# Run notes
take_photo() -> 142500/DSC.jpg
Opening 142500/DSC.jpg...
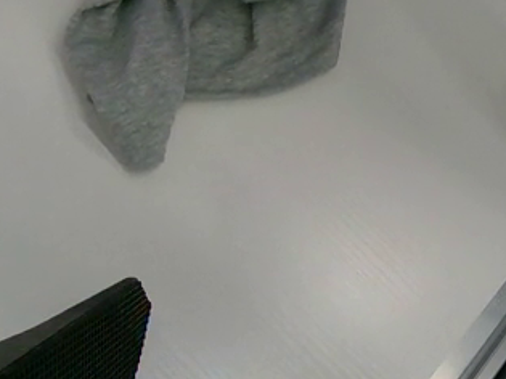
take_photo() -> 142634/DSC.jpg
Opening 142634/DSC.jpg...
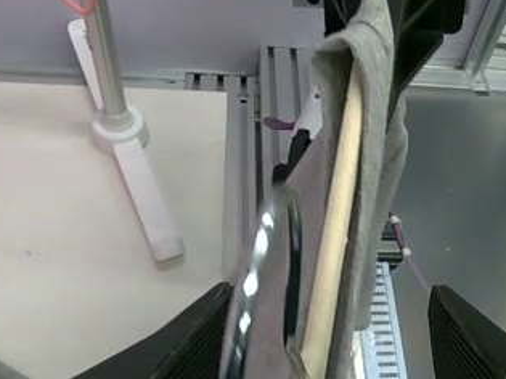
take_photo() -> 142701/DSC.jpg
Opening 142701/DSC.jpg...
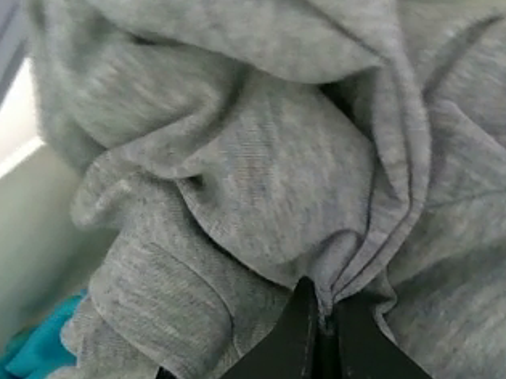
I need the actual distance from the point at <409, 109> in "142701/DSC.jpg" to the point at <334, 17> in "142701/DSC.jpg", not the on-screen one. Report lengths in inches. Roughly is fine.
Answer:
1
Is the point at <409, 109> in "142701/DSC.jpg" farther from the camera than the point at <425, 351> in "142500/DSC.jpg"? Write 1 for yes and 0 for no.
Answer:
0
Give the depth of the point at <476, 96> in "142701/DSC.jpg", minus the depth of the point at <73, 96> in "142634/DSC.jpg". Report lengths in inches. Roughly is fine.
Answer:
-25
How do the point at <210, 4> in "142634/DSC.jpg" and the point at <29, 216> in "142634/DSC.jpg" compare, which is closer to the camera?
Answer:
point at <29, 216> in "142634/DSC.jpg"
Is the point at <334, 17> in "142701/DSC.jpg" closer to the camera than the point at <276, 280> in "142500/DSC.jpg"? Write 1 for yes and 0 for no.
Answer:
1
